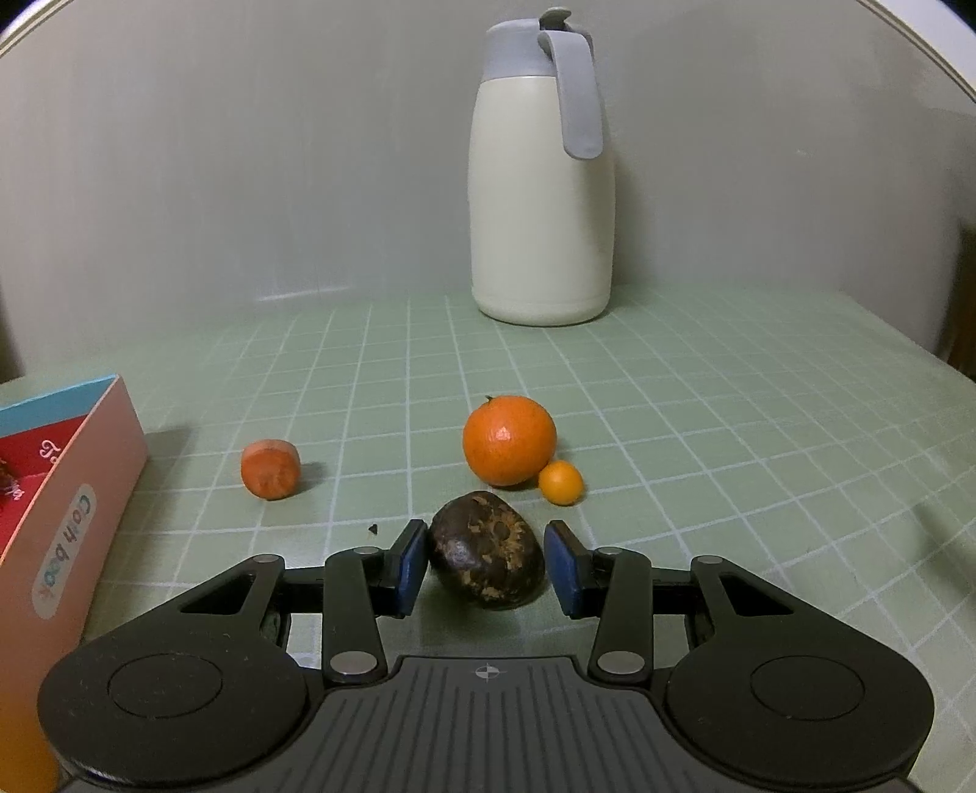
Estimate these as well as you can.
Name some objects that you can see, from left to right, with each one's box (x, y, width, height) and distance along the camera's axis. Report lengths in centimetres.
carrot piece: [240, 439, 61, 61], 19.6 cm
white thermos jug: [468, 8, 146, 318], 31.1 cm

